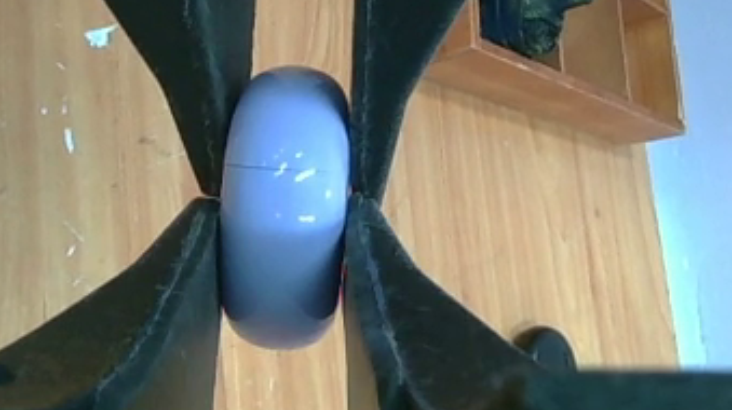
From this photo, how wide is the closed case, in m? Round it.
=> 0.02 metres
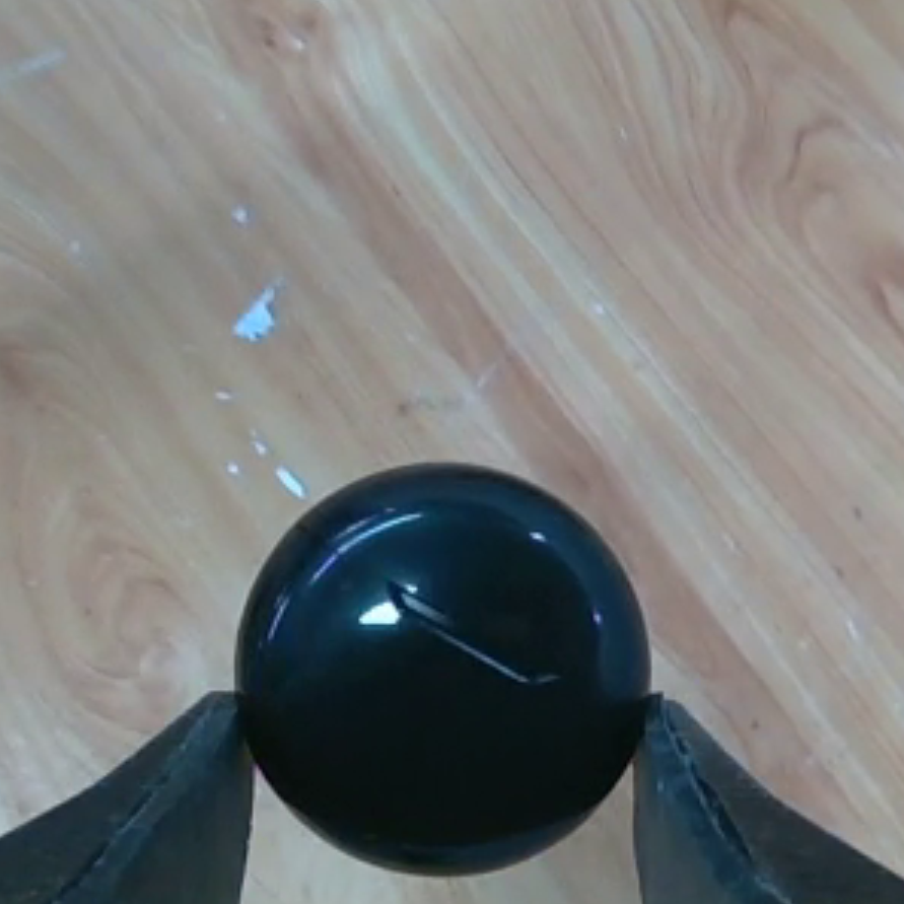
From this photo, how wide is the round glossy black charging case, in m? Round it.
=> 0.05 metres
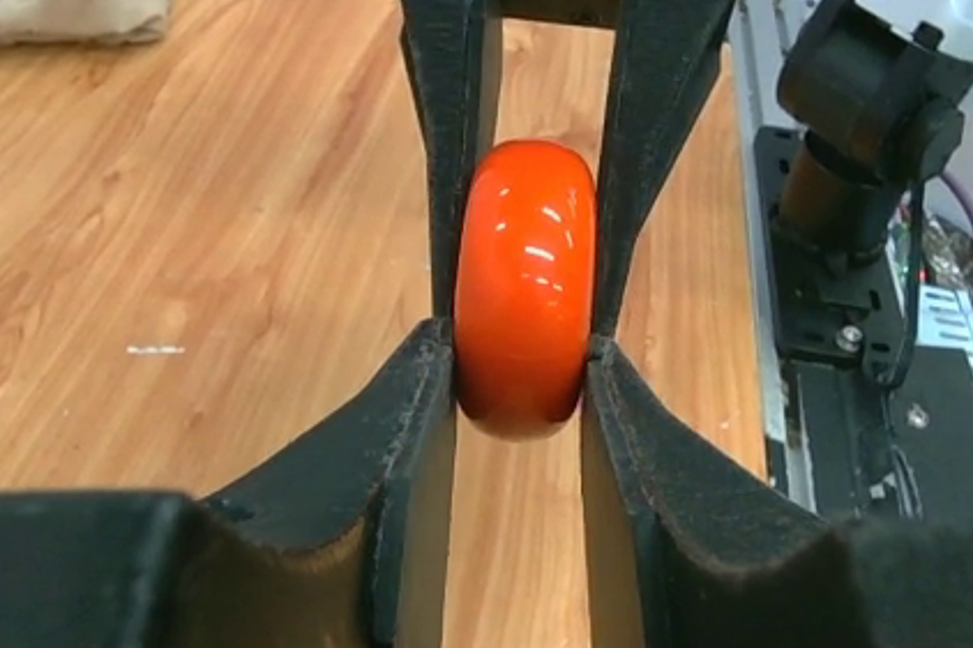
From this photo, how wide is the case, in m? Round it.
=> 0.02 metres
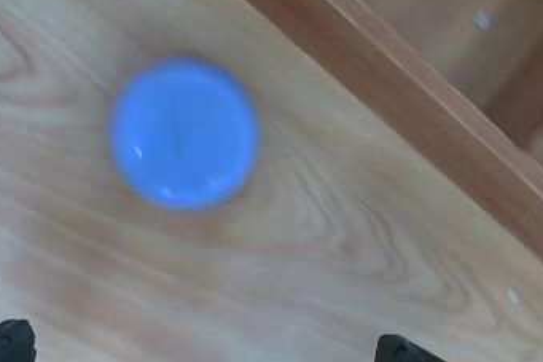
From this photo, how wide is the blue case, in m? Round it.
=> 0.05 metres
